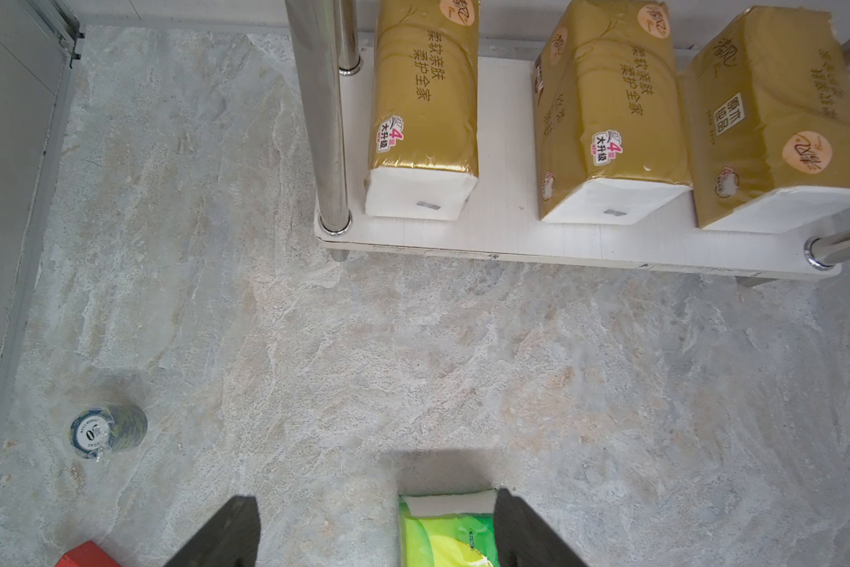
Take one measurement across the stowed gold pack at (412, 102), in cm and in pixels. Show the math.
Actual span ≈ 7.6 cm
Edge pixels: (373, 100), (476, 107)
Span in pixels = √((476 - 373)² + (107 - 100)²) = 103 px
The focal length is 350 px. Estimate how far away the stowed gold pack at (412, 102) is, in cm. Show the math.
Distance = focal length · actual span / span in pixels = 350 · 7.6 / 103 = 25.8 cm
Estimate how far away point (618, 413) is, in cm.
35.4
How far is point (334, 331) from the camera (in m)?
0.36
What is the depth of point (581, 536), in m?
0.33
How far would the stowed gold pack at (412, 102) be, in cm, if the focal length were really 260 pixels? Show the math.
Distance = focal length · actual span / span in pixels = 260 · 7.6 / 103 = 19.2 cm
